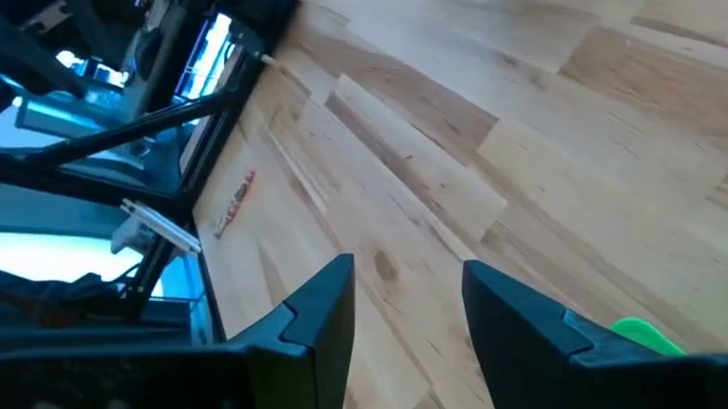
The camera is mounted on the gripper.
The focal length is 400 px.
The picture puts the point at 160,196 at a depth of 694mm.
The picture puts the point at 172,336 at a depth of 2454mm.
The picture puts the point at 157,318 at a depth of 2466mm.
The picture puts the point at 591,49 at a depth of 251mm.
